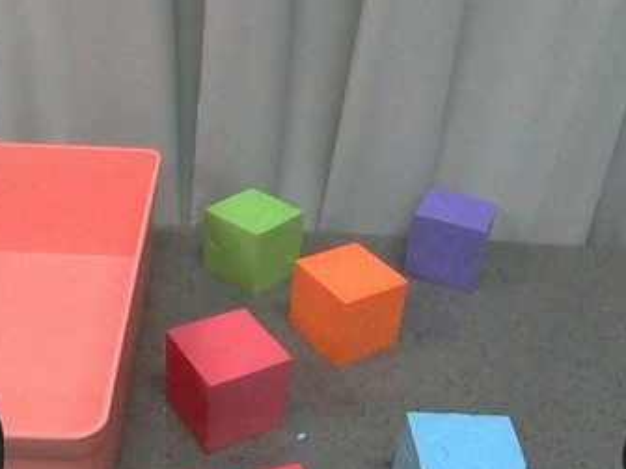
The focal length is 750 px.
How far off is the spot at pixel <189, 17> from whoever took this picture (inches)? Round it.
26 inches.

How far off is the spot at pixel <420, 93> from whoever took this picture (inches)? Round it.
27 inches.

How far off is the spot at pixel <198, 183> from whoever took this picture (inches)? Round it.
28 inches.

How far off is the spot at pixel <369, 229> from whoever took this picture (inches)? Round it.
29 inches.

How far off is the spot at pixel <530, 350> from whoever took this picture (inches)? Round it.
24 inches.

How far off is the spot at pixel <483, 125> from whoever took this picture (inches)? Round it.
28 inches.

